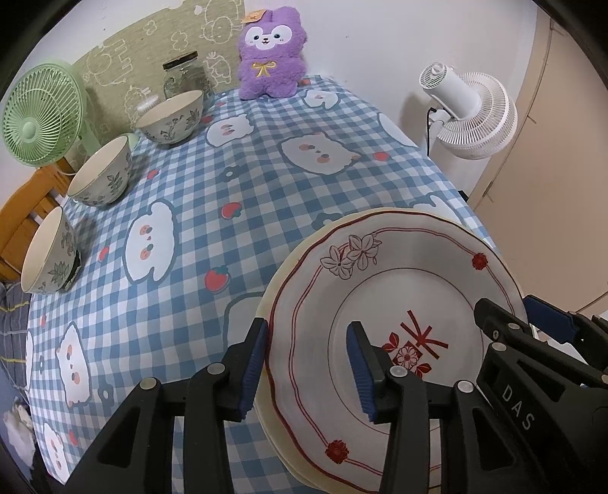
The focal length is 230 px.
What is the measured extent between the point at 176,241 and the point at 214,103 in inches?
14.32

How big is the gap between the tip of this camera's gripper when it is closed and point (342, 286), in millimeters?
32

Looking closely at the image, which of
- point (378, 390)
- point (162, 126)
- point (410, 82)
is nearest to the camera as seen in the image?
point (378, 390)

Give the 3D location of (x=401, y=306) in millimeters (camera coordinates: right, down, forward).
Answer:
(63, 27, 144)

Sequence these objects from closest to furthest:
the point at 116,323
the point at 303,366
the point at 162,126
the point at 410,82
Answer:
1. the point at 303,366
2. the point at 116,323
3. the point at 162,126
4. the point at 410,82

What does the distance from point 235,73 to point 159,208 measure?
1.277 feet

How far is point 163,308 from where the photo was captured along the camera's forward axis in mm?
179

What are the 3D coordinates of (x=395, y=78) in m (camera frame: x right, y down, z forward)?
(0.251, -0.532, 0.469)

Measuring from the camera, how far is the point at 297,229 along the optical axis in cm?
20.9

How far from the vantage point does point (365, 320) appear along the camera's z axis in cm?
13.9

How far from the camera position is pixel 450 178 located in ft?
3.149

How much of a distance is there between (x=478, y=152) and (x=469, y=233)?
0.494 m

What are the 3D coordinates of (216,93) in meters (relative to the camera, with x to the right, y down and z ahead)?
(-0.209, -0.398, 0.404)

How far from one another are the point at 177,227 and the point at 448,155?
1067 mm

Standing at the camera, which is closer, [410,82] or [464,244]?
[464,244]

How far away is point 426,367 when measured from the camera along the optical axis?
125 millimetres

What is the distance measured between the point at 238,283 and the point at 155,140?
29.2 centimetres

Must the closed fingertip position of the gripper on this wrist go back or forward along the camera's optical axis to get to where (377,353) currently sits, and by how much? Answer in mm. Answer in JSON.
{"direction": "back", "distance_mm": 42}

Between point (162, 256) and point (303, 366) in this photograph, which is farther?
point (162, 256)

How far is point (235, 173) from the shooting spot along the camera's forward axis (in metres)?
0.256

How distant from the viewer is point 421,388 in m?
0.065

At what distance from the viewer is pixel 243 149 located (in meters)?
0.276

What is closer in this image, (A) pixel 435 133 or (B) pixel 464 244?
(B) pixel 464 244

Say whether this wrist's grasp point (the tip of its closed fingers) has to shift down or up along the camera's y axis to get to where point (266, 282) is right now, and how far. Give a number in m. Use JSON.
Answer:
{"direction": "up", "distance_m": 0.021}

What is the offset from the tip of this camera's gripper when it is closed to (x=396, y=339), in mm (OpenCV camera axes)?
(57, 12, 5)

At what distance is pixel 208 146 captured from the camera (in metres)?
0.294

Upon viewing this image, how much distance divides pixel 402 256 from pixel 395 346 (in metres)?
0.060
